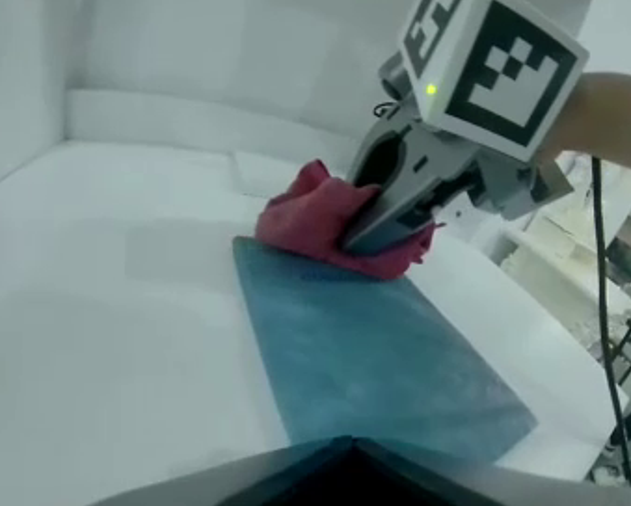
What distance is the cloth at (317, 214) from the camera at, in cm? No need to be exact. Format: JSON Answer: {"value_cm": 19}
Distance from camera: which is greater, the spot at (136, 160) or the spot at (302, 73)? Format: JSON Answer: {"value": "spot at (302, 73)"}
Which lies at the greater depth: the spot at (363, 86) or the spot at (576, 451)? Format: JSON Answer: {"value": "spot at (363, 86)"}
Need depth of the spot at (410, 142) from the camera. In cm, please. No need to be exact. Format: JSON Answer: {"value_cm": 17}
